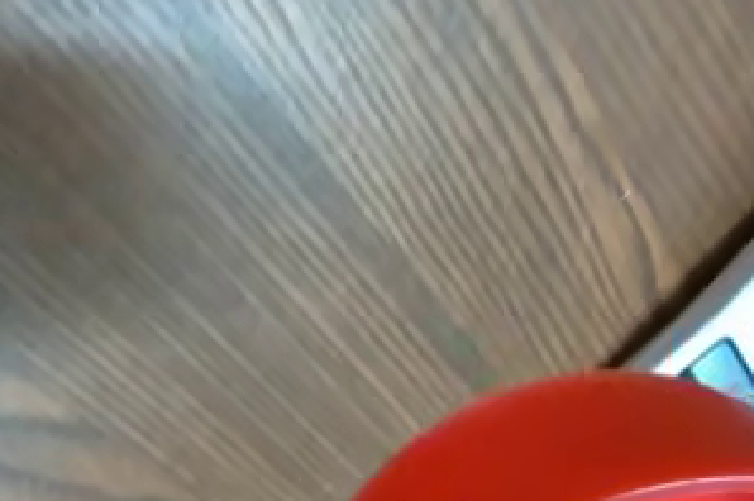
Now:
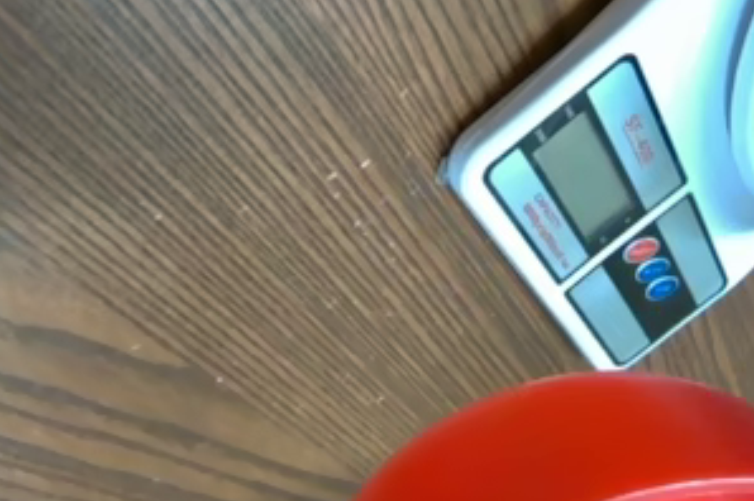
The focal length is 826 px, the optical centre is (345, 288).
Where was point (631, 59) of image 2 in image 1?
[728, 341]
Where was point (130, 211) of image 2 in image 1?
[304, 486]
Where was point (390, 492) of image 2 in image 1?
on the gripper
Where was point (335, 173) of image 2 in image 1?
hidden
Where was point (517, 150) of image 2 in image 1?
hidden
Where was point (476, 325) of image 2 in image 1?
out of view
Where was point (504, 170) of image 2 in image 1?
hidden
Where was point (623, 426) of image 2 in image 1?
on the gripper
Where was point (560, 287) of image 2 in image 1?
out of view
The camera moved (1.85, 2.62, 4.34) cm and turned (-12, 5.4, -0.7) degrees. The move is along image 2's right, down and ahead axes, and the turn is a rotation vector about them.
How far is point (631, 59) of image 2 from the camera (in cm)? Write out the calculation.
In image 1: (728, 341)
Lens distortion: small
Without the rotation = (728, 341) rotated by (12, -5.4, 0.7) degrees = (640, 172)
Parallax in y = 172 - 59 = 113 px
Pixels from centre = 172 - 288 = -116 px
Depth = (focal length · move down - pixels from centre · move ahead) / parallax = (826 · 2.62 - (-116) · 4.34) / 113 = (2164.12 - (-503.44)) / 113 = 2667.56 / 113 = 23.6 cm
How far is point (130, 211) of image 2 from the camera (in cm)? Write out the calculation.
In image 1: (304, 486)
Lens distortion: small
Without the rotation = (304, 486) rotated by (12, -5.4, 0.7) degrees = (226, 309)
Parallax in y = 309 - 211 = 98 px
Pixels from centre = 309 - 288 = 21 px
Depth = (focal length · move down - pixels from centre · move ahead) / parallax = (826 · 2.62 - 21 · 4.34) / 98 = (2164.12 - 91.14) / 98 = 2072.98 / 98 = 21.2 cm
